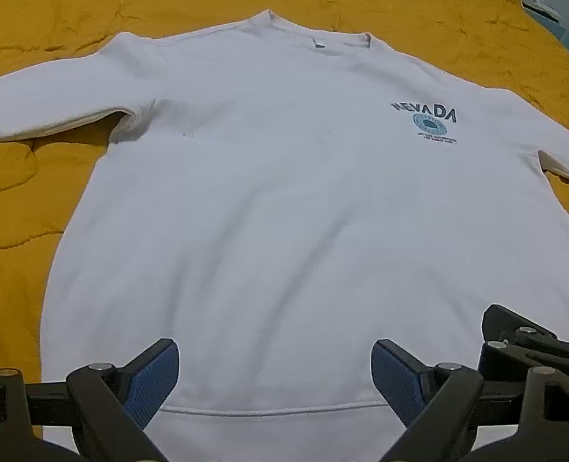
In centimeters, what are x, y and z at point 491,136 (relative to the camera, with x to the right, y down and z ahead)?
(29.0, -13.4, 54.8)

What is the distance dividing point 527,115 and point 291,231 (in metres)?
0.497

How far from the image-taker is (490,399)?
90 mm

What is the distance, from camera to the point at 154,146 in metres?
0.419

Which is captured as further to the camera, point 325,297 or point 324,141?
point 324,141

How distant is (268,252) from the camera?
0.318m

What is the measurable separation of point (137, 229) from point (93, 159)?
0.133m

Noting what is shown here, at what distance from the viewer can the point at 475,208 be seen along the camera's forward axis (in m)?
0.423

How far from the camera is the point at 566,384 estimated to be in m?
0.079

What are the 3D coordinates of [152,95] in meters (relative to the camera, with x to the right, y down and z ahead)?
(-0.147, -0.153, 0.454)

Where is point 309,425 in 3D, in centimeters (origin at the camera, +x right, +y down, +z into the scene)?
(1.6, 11.8, 24.5)

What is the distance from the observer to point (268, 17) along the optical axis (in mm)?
622

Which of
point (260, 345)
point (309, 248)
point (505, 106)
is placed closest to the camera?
point (260, 345)

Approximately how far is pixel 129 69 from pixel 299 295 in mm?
387

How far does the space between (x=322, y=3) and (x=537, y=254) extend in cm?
64.3

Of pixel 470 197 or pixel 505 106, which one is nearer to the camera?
pixel 470 197

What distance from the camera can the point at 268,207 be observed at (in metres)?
0.351

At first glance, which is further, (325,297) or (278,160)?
(278,160)

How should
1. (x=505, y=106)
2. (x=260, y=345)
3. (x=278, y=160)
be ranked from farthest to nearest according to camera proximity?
(x=505, y=106), (x=278, y=160), (x=260, y=345)

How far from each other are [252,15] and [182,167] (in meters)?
0.425

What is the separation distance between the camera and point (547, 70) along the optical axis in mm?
823

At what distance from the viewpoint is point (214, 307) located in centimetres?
28.1

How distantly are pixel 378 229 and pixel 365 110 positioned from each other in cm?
22.3
